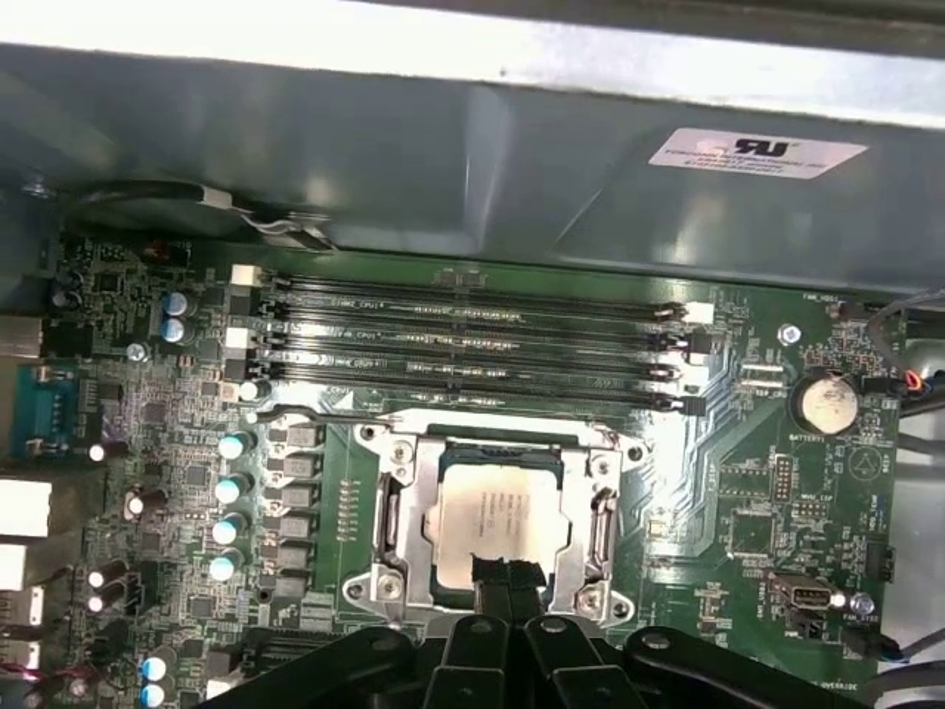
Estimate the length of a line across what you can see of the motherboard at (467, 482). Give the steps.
Real span ≈ 28.3 cm
Opposite edges: (106, 474), (891, 493)
Span in the image = √((891 - 106)² + (493 - 474)²) = 785 px
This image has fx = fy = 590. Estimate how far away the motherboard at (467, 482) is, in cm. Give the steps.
Depth = focal length · real span / span in the image = 590 · 28.3 / 785 = 21.3 cm
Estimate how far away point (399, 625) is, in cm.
20.4
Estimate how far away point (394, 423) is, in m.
0.206
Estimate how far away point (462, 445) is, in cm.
20.4
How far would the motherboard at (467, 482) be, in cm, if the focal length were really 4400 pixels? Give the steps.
Depth = focal length · real span / span in the image = 4400 · 28.3 / 785 = 158.6 cm
